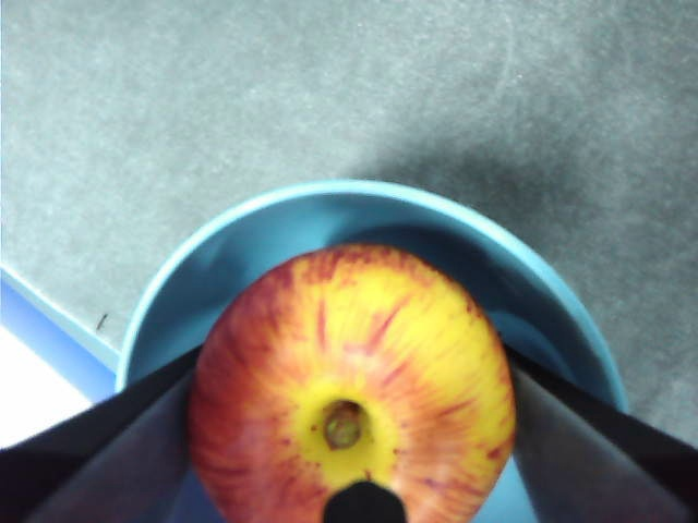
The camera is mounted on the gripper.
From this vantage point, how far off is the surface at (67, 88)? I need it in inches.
7.3in or so.
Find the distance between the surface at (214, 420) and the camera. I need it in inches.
That's 3.7in.
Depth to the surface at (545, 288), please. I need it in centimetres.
It's roughly 10.1cm from the lens.
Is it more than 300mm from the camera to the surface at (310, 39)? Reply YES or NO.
NO
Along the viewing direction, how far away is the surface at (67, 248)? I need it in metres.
0.194m from the camera.
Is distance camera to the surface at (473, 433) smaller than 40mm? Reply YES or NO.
NO
